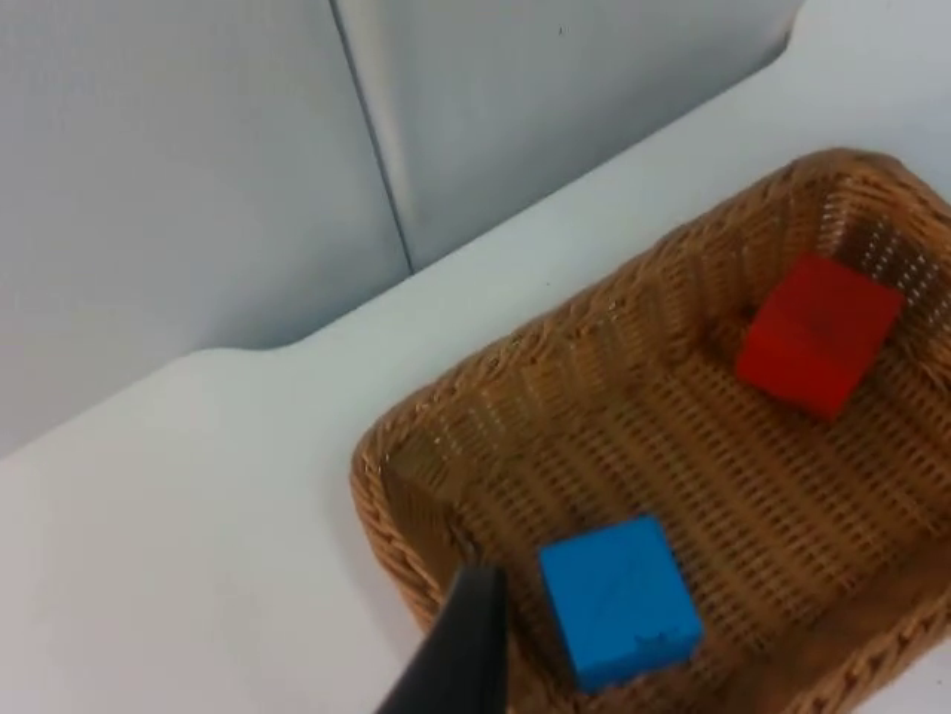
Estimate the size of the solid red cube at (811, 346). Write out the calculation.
Physical span ≈ 6.4 cm
Endpoints: (785, 399), (850, 269)
Span in the image = sqrt((850 - 785)^2 + (399 - 269)^2) = 145 px
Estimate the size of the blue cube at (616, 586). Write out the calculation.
Physical span ≈ 6.1 cm
Endpoints: (598, 530), (645, 671)
Span in the image = sqrt((645 - 598)^2 + (671 - 530)^2) = 149 px
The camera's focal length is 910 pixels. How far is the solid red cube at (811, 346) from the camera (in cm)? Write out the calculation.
Depth = focal length * physical span / span in the image = 910 * 6.4 / 145 = 40.2 cm
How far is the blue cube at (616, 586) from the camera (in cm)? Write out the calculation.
Depth = focal length * physical span / span in the image = 910 * 6.1 / 149 = 37.3 cm
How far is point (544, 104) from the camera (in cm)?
50.0
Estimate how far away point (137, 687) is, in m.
0.414
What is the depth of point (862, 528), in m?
0.403
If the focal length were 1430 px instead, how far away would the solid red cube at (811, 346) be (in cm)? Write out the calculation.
Depth = focal length * physical span / span in the image = 1430 * 6.4 / 145 = 63.1 cm
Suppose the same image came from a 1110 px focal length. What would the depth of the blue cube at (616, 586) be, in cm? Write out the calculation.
Depth = focal length * physical span / span in the image = 1110 * 6.1 / 149 = 45.4 cm
